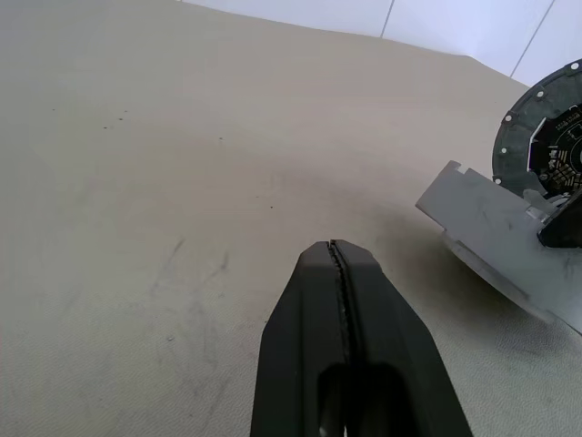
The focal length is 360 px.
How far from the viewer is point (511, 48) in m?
0.842

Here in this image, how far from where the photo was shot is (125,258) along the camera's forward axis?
5.62 inches

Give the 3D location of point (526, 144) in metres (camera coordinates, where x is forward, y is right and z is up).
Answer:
(0.182, 0.120, 0.041)

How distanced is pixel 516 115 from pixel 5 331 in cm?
23.5

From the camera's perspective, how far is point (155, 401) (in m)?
0.105

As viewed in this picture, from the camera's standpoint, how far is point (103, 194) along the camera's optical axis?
167 mm

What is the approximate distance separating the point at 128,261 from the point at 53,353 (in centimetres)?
4.2

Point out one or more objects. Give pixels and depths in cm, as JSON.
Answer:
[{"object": "grey bracket", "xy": [496, 233], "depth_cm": 15.4}, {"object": "dark round disc", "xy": [546, 147], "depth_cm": 17.7}]

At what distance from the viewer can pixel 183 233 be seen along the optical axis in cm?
16.1

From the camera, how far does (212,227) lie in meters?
0.169

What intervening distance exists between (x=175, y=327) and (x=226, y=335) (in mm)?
18

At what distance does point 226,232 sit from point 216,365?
0.067 meters

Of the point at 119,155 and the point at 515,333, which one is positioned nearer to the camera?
the point at 515,333

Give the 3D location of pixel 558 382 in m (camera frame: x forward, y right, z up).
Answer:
(0.147, 0.110, -0.066)

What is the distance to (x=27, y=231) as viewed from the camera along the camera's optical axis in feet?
0.462

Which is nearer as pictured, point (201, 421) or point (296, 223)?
point (201, 421)

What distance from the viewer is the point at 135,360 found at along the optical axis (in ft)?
0.370

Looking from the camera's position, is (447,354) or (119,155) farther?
(119,155)
